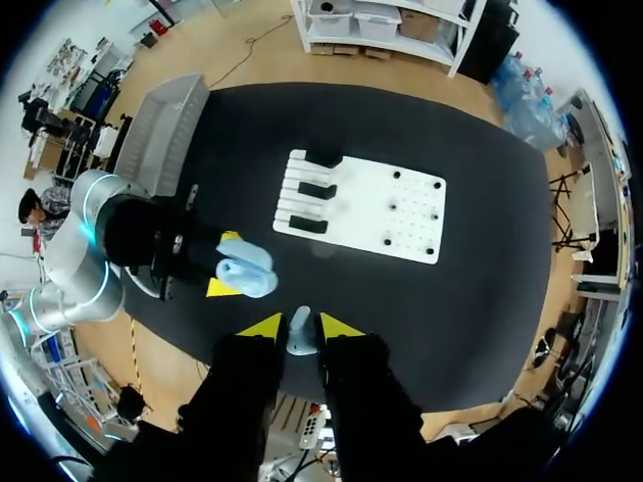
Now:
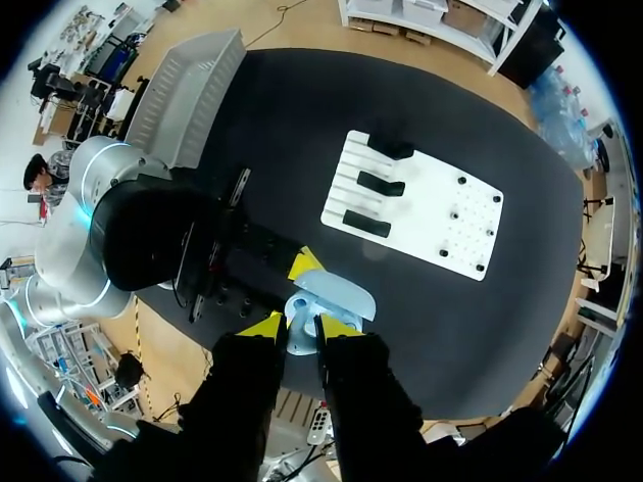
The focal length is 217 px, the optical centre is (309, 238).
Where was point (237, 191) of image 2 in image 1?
[189, 200]
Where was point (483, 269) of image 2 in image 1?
[433, 252]
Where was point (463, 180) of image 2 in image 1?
[398, 174]
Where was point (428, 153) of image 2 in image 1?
[361, 157]
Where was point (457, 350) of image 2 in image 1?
[426, 337]
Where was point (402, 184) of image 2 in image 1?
[334, 186]
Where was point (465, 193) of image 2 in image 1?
[402, 185]
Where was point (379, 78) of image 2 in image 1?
[317, 100]
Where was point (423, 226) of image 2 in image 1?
[363, 221]
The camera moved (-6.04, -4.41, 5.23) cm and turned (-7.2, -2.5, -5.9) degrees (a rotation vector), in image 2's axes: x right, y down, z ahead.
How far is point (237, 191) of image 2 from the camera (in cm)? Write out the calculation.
Same point in image 1: (189, 200)
Lens distortion: too large to triangulate
Depth by eye ~ 14.7 cm
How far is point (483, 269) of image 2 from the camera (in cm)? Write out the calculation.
Same point in image 1: (433, 252)
Lens distortion: too large to triangulate
Depth by eye ~ 26.3 cm
